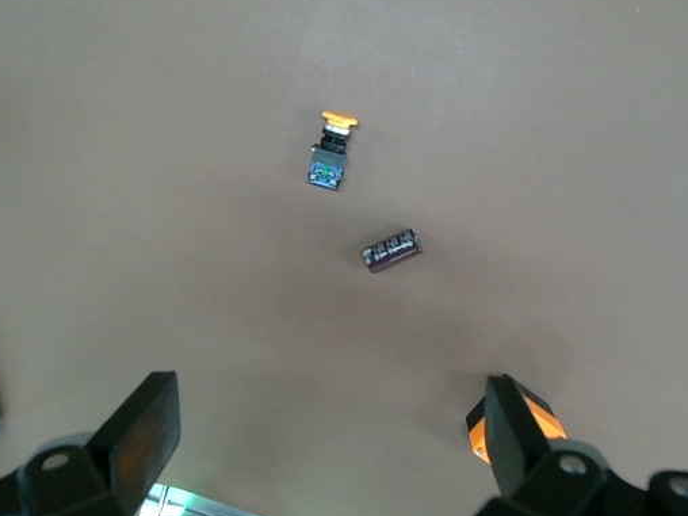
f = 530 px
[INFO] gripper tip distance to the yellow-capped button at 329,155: 16.2 in
